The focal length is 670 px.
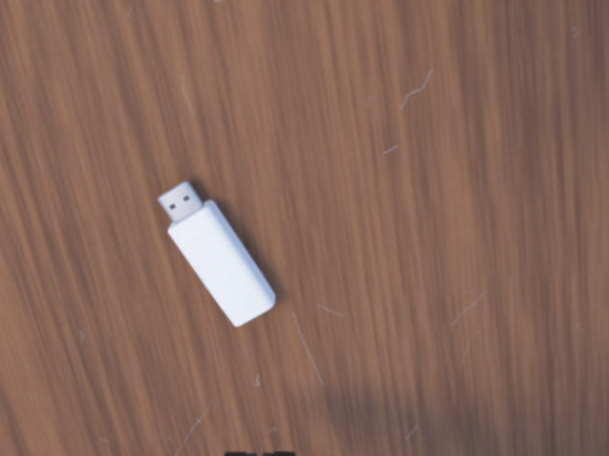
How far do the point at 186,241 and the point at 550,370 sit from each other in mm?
95

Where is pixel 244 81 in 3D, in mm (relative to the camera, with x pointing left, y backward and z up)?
(13, -143, 32)

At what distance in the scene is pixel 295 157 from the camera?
0.487 ft

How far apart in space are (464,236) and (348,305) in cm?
3.2

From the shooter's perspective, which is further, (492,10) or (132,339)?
(132,339)

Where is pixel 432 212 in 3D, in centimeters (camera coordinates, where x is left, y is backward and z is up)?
(-2.9, -15.3, 0.4)

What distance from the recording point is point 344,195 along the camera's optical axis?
15.1 cm

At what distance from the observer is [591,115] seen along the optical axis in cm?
14.6

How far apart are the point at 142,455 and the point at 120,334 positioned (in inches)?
1.38

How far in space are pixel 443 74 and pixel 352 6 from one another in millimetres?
24

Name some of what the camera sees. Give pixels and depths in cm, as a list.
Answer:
- plug [216,254]: 14.7 cm

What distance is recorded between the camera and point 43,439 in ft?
0.56

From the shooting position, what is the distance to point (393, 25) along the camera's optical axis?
0.14 m

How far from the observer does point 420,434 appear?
17.2 centimetres

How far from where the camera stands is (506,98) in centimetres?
14.5

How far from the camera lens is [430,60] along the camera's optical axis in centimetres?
14.2
